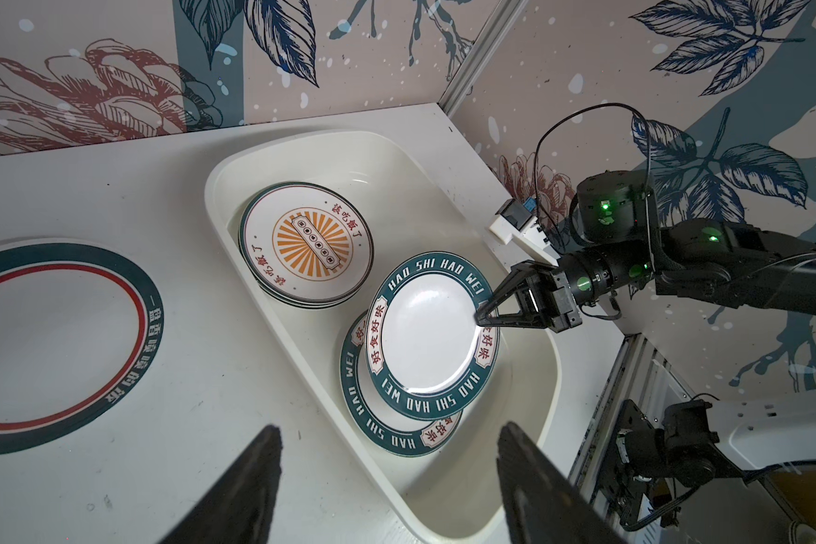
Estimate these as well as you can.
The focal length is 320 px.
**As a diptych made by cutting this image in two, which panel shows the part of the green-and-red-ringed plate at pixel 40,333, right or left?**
left

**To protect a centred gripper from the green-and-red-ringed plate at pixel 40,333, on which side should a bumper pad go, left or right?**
left

